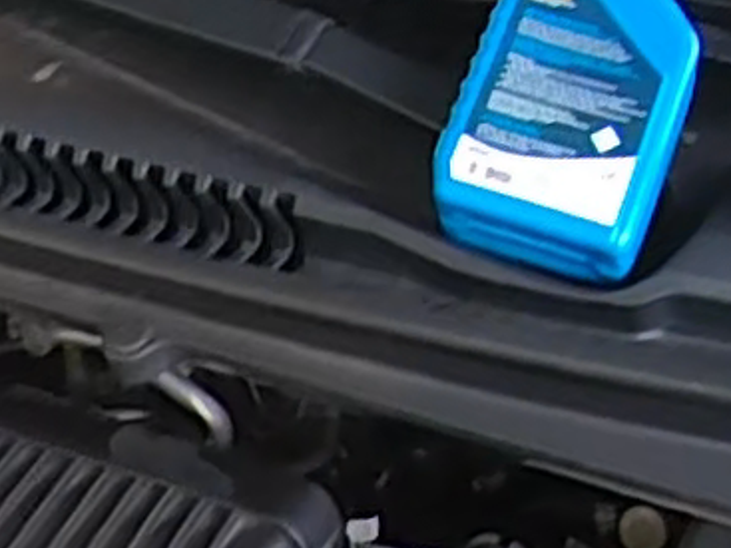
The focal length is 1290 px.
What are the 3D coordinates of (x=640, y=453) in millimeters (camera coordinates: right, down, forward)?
(95, 62, 443)

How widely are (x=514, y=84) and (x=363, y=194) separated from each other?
9.8cm

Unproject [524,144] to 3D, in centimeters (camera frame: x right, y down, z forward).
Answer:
(5.4, -4.4, 43.6)

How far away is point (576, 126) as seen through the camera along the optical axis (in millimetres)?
436

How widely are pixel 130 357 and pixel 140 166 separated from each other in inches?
2.91

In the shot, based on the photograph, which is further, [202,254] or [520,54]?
[202,254]

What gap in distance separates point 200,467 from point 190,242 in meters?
0.093

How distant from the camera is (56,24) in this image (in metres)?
0.623

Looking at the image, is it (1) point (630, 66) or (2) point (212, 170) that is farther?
(2) point (212, 170)

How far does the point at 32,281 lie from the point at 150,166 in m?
0.073

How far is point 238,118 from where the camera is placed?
0.557 metres

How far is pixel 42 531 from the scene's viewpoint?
0.525 m

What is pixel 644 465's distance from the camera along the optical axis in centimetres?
44.2

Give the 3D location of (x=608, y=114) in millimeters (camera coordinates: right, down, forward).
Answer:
(83, -54, 435)

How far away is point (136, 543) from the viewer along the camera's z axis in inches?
20.16

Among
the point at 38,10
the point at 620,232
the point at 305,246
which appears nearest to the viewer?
the point at 620,232

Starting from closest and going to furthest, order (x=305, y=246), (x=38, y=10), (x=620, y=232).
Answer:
1. (x=620, y=232)
2. (x=305, y=246)
3. (x=38, y=10)

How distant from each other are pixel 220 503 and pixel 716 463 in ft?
0.644

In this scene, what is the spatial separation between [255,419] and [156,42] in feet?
1.260

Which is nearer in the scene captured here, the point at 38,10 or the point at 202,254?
the point at 202,254

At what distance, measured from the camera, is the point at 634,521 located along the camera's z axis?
0.705 metres

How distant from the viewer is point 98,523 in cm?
52.3

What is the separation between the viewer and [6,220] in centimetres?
52.9
